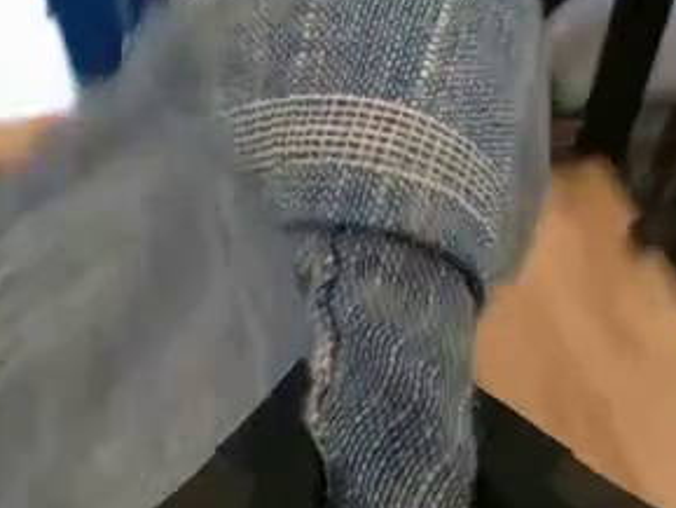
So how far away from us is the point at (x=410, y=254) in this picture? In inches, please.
3.3 in
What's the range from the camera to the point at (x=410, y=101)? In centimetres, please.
8.9 cm
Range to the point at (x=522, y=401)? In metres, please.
0.553 m
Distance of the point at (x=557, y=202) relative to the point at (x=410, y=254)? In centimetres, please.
66.0 cm
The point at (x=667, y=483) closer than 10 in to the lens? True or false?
false
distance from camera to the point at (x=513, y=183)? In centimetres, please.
9.5 cm
